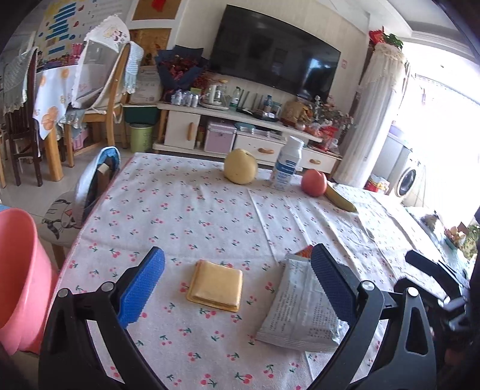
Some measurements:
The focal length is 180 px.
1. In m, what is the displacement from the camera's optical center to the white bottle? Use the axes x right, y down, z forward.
(0.120, -0.066, 0.429)
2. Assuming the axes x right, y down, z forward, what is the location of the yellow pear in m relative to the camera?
(0.009, -0.066, 0.402)
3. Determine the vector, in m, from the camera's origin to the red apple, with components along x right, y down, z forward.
(0.206, -0.036, 0.458)
